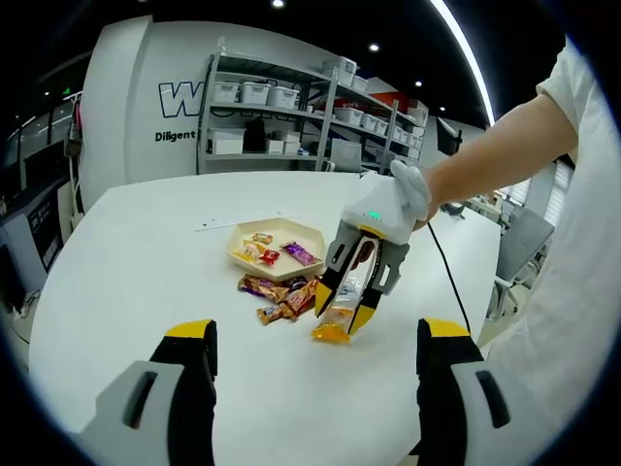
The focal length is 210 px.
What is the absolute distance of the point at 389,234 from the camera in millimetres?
180

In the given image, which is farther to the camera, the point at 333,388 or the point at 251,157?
the point at 251,157

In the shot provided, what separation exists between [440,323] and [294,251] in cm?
34.5

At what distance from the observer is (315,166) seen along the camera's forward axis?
2.733 metres

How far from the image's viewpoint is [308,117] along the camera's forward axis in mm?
2506

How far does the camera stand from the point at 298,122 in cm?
282.0

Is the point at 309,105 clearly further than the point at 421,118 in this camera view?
No

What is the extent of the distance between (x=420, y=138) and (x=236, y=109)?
13.396ft

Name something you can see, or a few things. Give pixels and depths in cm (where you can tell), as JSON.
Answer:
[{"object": "white table", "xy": [126, 282]}, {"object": "packet", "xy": [337, 320], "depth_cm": 27.3}, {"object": "hexagonal container", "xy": [245, 257], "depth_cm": 36.0}]

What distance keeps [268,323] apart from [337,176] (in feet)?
4.004

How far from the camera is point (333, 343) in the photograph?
256mm

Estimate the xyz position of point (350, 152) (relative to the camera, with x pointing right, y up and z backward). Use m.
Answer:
(0.531, 1.169, -2.829)

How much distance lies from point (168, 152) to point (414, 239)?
275.4 centimetres

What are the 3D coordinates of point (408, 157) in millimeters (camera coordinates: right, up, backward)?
(1979, 1582, -3826)

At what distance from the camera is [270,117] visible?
2.579 meters

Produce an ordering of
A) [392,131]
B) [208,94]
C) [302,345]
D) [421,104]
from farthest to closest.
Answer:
[421,104]
[392,131]
[208,94]
[302,345]

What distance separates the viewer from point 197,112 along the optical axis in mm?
1952

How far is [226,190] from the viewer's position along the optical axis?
2.439 ft
